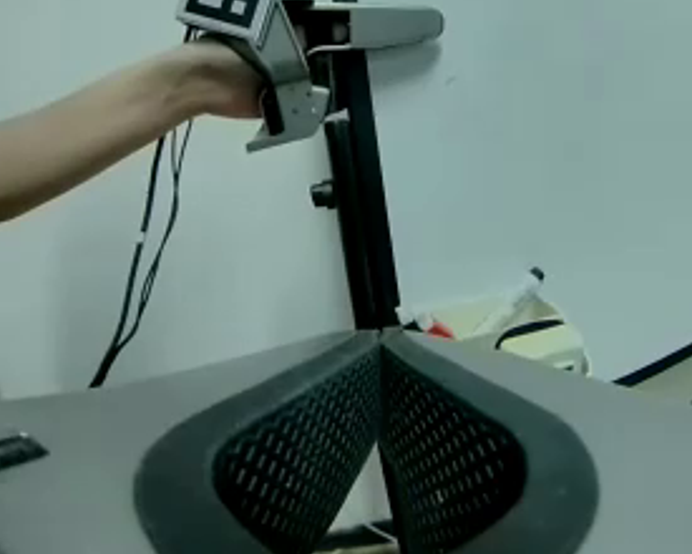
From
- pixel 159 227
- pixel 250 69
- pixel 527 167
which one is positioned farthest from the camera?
pixel 159 227

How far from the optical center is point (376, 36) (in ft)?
0.803

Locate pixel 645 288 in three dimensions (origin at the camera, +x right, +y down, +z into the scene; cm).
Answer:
(32.6, 3.5, 36.4)

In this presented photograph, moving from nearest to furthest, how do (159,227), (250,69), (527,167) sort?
(250,69)
(527,167)
(159,227)

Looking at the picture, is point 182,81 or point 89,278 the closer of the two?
point 182,81

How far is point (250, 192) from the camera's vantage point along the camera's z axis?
0.747 meters

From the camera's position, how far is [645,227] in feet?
1.125

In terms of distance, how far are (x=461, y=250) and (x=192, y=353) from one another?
27.51 inches

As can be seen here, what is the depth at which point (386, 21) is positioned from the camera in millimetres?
240

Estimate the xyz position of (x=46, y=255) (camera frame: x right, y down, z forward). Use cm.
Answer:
(-67.8, -0.2, 78.0)

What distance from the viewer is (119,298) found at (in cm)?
80.9

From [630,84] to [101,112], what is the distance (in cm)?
49.1

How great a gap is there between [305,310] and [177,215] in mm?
328

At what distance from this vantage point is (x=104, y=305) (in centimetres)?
81.3

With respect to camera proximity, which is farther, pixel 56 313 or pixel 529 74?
pixel 56 313

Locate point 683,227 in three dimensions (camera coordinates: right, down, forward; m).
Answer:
(0.382, -0.026, 0.347)

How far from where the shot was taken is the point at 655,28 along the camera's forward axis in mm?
265

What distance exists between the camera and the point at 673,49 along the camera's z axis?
0.273m

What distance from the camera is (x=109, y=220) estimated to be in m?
0.761

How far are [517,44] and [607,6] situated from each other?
119mm

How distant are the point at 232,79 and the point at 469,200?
0.224 metres

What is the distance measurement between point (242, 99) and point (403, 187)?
0.153 meters

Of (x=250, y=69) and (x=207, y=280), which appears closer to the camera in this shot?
(x=250, y=69)
